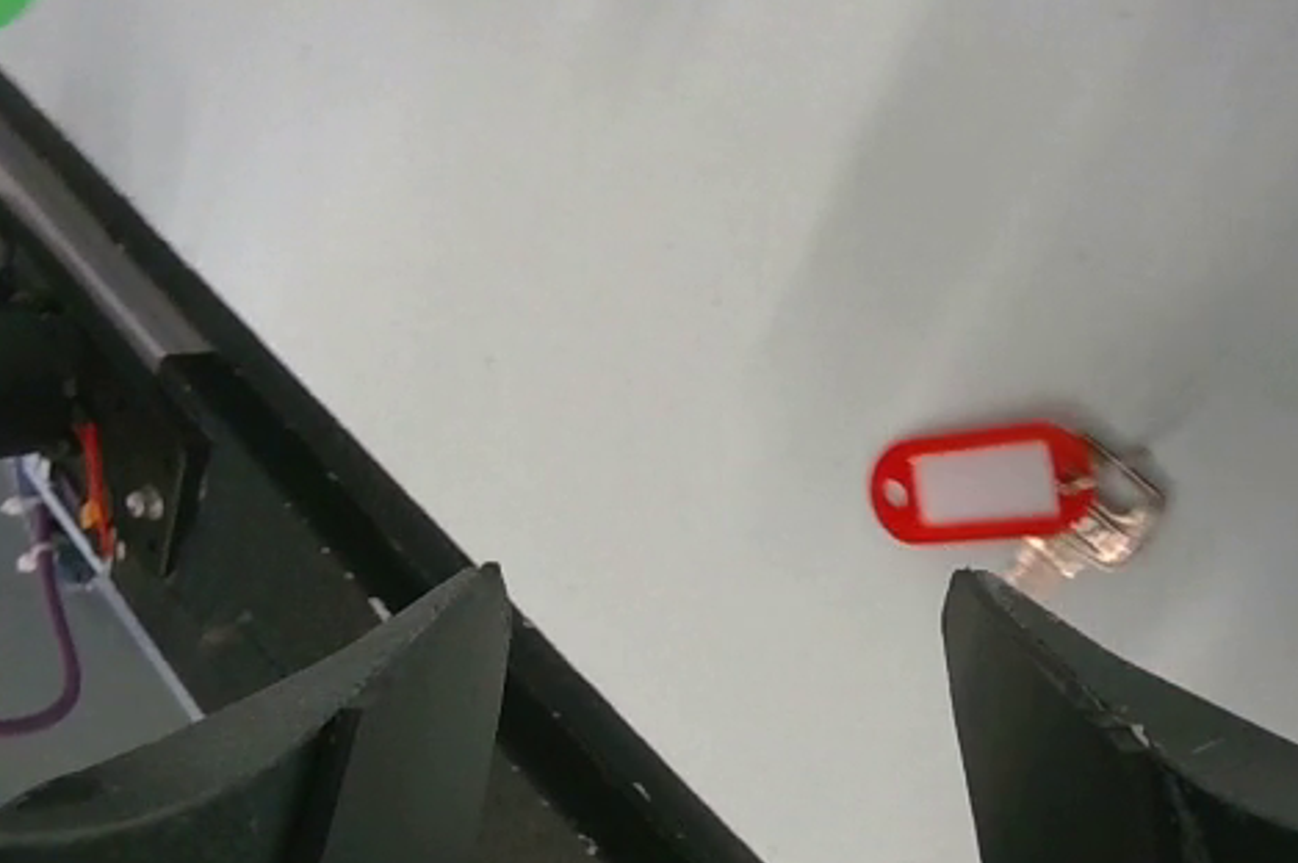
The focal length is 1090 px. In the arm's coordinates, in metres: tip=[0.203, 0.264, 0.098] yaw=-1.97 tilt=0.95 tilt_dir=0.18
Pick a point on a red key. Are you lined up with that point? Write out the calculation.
Red key: pixel (981, 485)
Going straight down, the gripper lands at: (986, 506)
Error right in the picture ≈ -0.001 m
Error up in the picture ≈ 0.004 m
Picture right, in the arm's axes = (cos(yaw), sin(yaw)) = (cos(-1.97), sin(-1.97)) = (-0.389, -0.921)
Picture up, in the arm's axes = (-sin(yaw), cos(yaw)) = (0.921, -0.389)
Move = error right × picture right + error up × picture up = -0.001 × (-0.389, -0.921) + 0.004 × (0.921, -0.389) = (0.004, -0.001) m
Goal = tip + move = (0.203, 0.264) + (0.004, -0.001) = (0.207, 0.263) m
Length of the move = √(0.004² + (-0.001)²) = 0.004 m
Lined up (within 0.02 m)? 0.004 < 0.02, so yes
